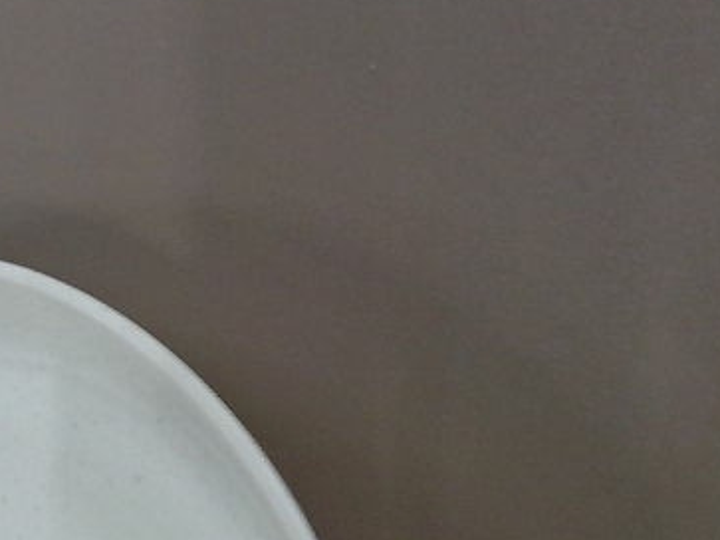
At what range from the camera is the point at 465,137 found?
0.556 feet

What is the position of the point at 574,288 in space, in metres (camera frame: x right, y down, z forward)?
(0.037, 0.003, 0.164)

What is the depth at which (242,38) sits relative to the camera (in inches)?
7.14

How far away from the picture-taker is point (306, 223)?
0.583ft

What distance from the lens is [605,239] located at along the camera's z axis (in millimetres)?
163

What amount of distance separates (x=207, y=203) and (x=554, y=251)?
68 mm

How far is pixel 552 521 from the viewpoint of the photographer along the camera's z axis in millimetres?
165

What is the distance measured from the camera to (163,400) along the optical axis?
0.170m

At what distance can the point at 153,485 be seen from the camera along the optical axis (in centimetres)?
17.3

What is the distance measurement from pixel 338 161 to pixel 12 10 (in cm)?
8.1

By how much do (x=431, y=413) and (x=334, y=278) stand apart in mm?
31

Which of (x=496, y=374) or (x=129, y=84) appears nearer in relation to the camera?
(x=496, y=374)

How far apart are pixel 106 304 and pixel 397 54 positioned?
78mm

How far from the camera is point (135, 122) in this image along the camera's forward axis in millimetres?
188

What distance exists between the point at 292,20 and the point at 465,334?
0.225 ft

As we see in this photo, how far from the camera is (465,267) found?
6.66 inches

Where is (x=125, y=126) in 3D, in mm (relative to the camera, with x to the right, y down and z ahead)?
(-48, -30, 189)

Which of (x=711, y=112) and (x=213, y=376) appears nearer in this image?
(x=711, y=112)

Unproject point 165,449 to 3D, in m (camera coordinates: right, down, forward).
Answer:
(-0.037, 0.034, 0.171)

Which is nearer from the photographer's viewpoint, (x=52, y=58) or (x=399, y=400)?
(x=399, y=400)

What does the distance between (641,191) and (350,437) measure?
6.9cm
